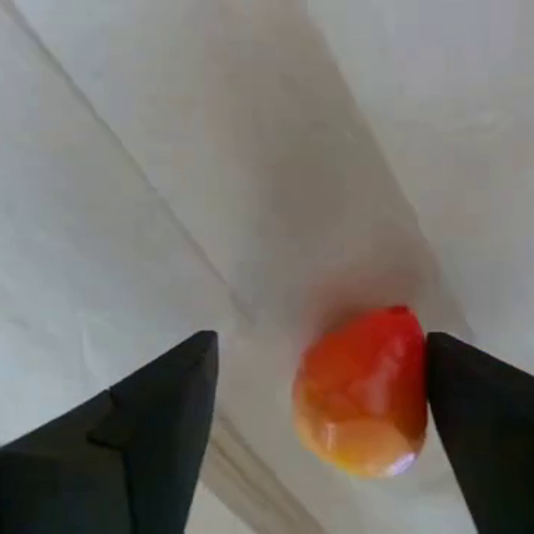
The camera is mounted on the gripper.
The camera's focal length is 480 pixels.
For my lab report, what is the width of the elongated orange fruit located at column 359, row 399? Answer: 1.1 in
